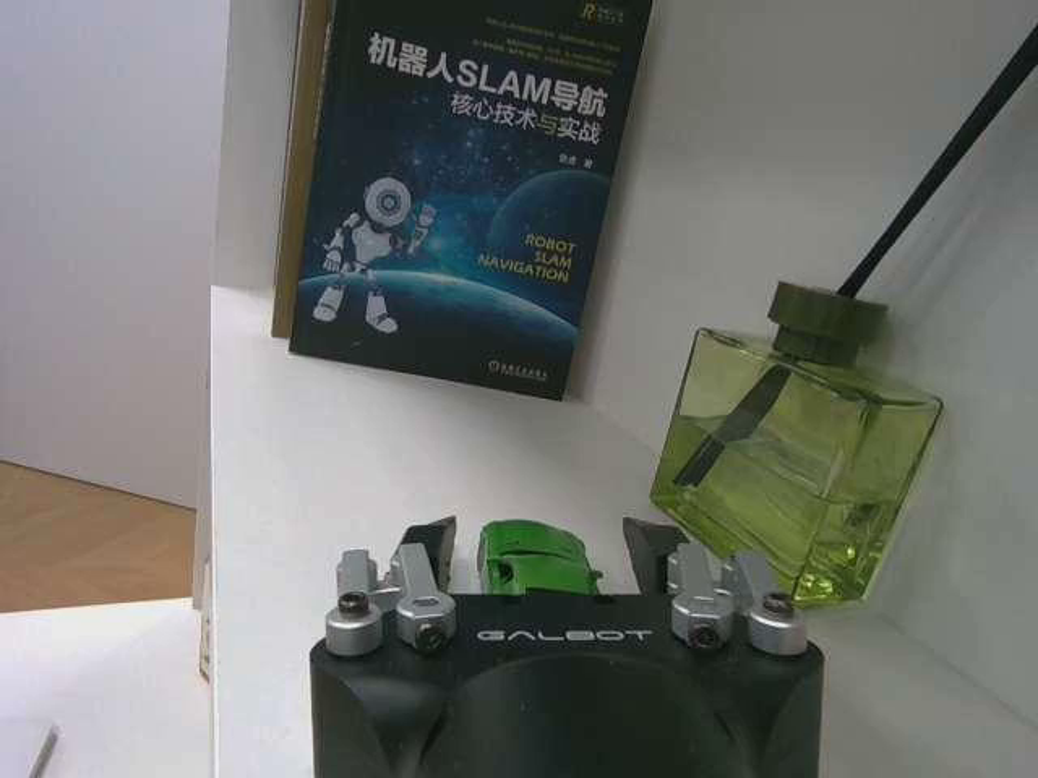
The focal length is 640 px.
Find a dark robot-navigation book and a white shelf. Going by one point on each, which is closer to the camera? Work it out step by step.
Dark robot-navigation book: at (463, 195), depth ≈ 40.0 cm
White shelf: at (349, 470), depth ≈ 27.6 cm
Compare the depths: 27.6 < 40.0
Closer: white shelf
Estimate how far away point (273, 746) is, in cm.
14.2
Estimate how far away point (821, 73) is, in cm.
28.0
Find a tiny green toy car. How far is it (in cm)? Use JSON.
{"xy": [536, 561], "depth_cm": 19.3}
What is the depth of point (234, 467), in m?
0.259
